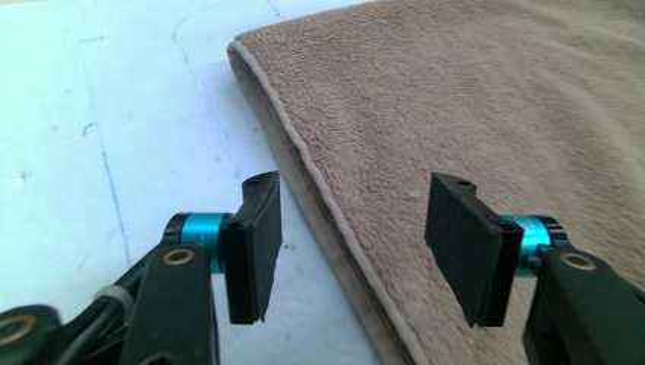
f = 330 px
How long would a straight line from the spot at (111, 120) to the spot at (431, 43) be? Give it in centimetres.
Approximately 19.2 centimetres.

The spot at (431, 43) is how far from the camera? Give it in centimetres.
About 21.4 centimetres.

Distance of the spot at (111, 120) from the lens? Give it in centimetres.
Roughly 16.5 centimetres.

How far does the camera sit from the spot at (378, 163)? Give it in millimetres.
About 161 millimetres from the camera.

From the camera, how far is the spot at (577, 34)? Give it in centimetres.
Around 23.4 centimetres.

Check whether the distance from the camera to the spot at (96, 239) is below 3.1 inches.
No

